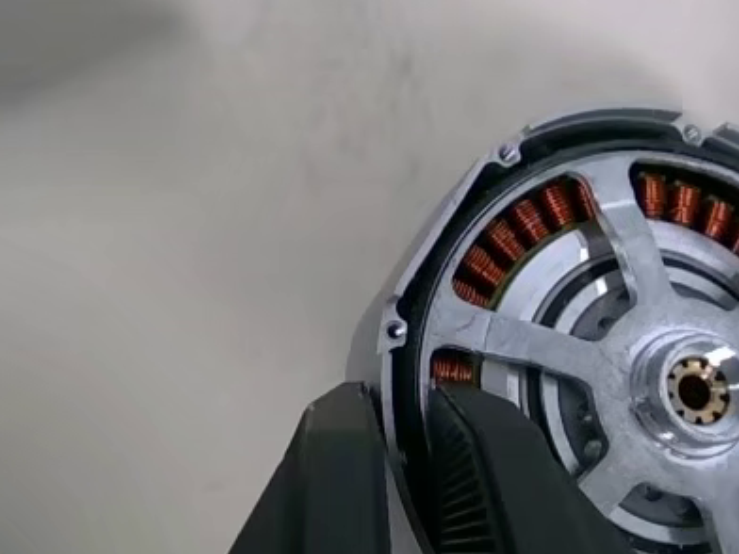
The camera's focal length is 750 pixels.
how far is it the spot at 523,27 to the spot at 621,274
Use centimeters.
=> 9.3 centimeters
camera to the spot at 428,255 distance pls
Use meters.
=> 0.108 meters
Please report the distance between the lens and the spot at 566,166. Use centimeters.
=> 11.0 centimeters
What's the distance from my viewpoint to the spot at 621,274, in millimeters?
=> 109 millimeters
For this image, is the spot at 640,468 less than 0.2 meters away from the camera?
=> Yes
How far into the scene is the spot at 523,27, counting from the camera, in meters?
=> 0.182 meters
